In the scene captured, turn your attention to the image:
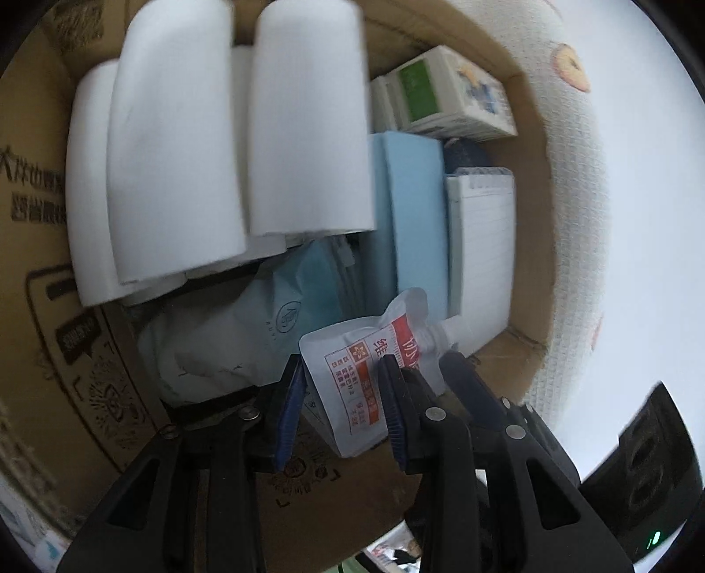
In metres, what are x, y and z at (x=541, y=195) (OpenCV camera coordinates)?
(0.151, -0.077, 0.163)

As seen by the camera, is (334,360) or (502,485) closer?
(502,485)

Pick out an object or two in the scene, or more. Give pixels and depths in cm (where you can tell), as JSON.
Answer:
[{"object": "white spouted pouch", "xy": [353, 379], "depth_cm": 11.8}, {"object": "pale bag", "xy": [247, 340]}, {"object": "small printed carton", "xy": [445, 93]}, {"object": "open cardboard box", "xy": [529, 247], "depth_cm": 18.8}, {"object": "spiral notebook", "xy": [483, 247]}]

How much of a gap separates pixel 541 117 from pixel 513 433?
8.37 inches

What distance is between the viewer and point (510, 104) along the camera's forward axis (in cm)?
14.2

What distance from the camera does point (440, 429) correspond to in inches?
2.56

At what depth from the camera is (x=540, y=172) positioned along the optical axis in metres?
0.15

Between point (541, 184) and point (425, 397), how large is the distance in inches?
7.38

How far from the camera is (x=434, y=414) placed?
7.2cm

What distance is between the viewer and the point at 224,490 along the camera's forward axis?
0.04 meters

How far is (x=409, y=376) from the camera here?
101mm

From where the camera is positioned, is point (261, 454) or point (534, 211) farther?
point (534, 211)

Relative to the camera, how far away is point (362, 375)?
0.12 meters

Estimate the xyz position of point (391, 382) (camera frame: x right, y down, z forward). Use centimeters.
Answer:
(1.5, 3.3, 9.5)

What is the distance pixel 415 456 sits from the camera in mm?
60

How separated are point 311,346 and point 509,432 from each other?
0.08 m

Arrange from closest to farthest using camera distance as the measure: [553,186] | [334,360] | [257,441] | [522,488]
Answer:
1. [522,488]
2. [257,441]
3. [334,360]
4. [553,186]

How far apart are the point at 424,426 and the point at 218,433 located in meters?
0.06
